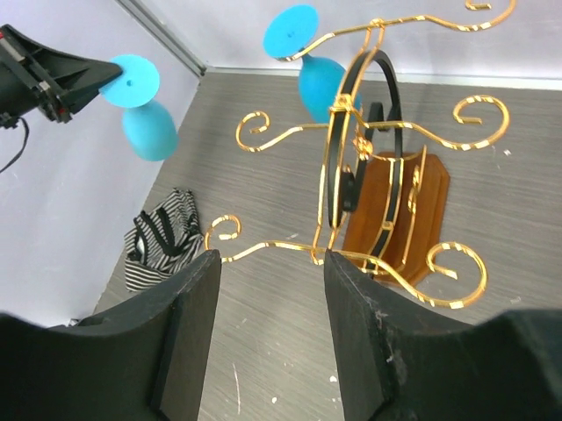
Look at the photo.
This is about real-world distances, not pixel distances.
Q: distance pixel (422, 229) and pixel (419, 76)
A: About 28.4 cm.
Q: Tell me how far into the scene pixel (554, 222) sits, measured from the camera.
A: The camera is 44.4 cm from pixel (554, 222).
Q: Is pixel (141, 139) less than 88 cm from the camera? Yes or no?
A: yes
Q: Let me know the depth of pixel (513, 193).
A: 47.6 cm from the camera.
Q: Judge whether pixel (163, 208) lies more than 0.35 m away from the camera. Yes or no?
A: yes
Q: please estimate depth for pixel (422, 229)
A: Approximately 50.7 cm.
